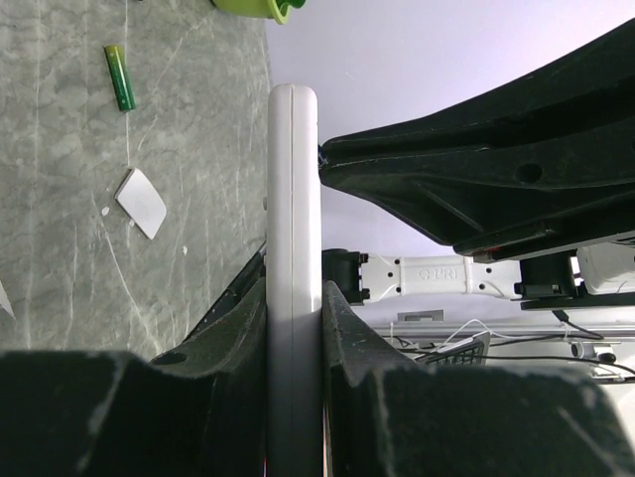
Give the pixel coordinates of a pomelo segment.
I can't answer that: there isn't a pomelo segment in the photo.
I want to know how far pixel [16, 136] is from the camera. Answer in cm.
19.9 cm
